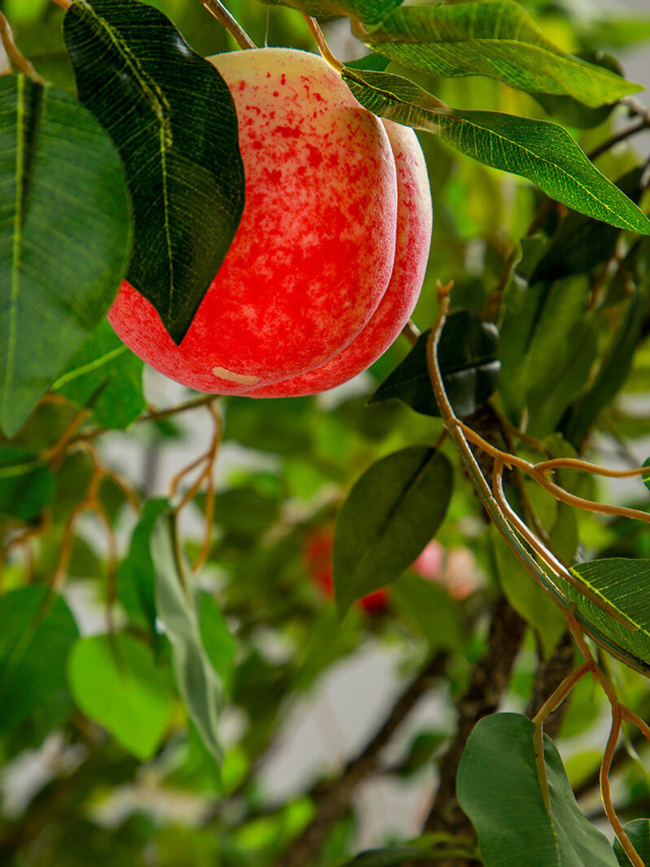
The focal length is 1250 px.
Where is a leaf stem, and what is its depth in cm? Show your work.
Pixel: (322, 44)
Opposite edges: (303, 13), (340, 72)
Apparent size = √((340 - 303)² + (72 - 13)²) = 70 px
Real size ≈ 1.7 cm
Distance = focal length · real size / apparent size = 1250 · 1.7 / 70 = 30.4 cm
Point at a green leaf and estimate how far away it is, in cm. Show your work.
Pixel: (186, 635)
Opposite edges: (158, 518), (218, 762)
Apparent size = √((218 - 158)² + (762 - 518)²) = 251 px
Real size ≈ 7.7 cm
Distance = focal length · real size / apparent size = 1250 · 7.7 / 251 = 38.3 cm
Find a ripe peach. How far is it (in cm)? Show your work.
Pixel: (301, 241)
Opposite edges: (249, 392), (348, 90)
Apparent size = √((348 - 249)² + (392 - 90)²) = 318 px
Real size ≈ 7.4 cm
Distance = focal length · real size / apparent size = 1250 · 7.4 / 318 = 29.1 cm
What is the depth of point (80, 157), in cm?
24.6
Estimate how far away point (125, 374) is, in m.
0.407
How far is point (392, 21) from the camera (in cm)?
26.9
